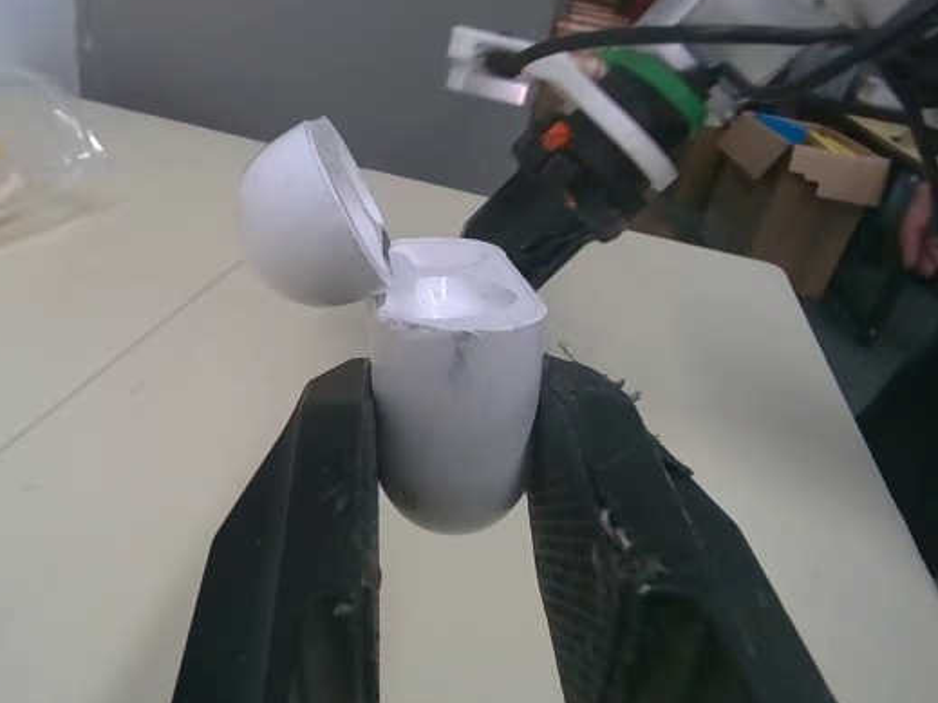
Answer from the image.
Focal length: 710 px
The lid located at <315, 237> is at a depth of 7.9 cm.
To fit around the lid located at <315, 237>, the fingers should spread 1.6 cm.
